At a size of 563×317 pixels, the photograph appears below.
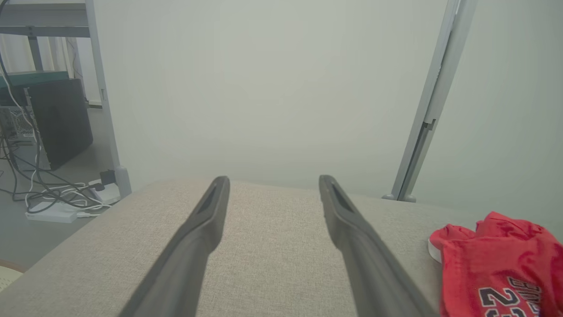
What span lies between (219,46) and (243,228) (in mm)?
537

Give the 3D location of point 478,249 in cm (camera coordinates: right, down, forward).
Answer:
(21.8, 10.1, 24.3)

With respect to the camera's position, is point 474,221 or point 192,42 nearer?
point 474,221

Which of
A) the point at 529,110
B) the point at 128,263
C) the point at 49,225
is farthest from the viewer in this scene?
the point at 49,225

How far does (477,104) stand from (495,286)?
634mm

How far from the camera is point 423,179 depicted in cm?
75.3

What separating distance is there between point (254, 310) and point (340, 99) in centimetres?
59.6

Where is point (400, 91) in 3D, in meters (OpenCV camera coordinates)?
(0.343, -0.192, 0.659)

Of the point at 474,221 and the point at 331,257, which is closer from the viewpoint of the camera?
the point at 331,257

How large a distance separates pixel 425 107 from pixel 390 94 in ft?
0.37

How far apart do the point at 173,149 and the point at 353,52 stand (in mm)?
634

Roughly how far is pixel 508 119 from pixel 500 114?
3.3 cm

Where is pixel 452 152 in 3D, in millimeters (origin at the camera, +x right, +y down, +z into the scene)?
(536, -17, 712)

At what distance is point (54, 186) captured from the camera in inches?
41.37

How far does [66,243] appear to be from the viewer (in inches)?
12.22

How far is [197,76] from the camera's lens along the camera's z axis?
0.68 metres

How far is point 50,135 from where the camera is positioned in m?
1.22

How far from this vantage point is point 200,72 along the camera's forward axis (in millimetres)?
673

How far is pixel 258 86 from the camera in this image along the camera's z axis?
2.225 ft

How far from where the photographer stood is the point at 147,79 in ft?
2.25

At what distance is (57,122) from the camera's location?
1.29m

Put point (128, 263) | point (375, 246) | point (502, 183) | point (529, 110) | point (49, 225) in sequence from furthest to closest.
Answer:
point (49, 225) > point (502, 183) > point (529, 110) > point (128, 263) > point (375, 246)

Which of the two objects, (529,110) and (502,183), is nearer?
(529,110)
